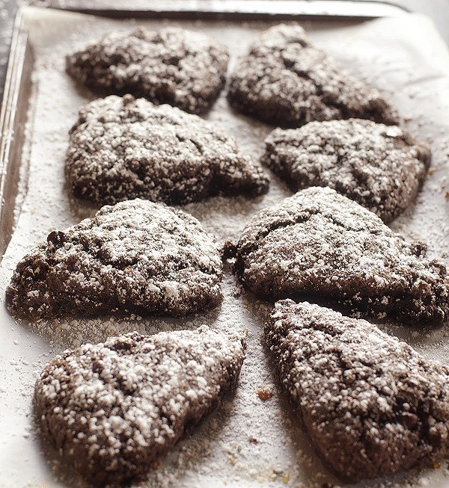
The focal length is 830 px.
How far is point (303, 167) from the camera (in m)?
0.477
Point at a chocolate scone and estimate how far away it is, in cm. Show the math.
Location: (120, 266)
Edges: (11, 281), (219, 254)
Size in the image = sqrt((219 - 11)^2 + (281 - 254)^2) = 210 px
Physical size: about 10.5 cm
Distance from the camera = focal length * physical size / size in the image = 830 * 10.5 / 210 = 41.5 cm
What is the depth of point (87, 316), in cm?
41.5
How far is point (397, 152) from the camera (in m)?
0.484
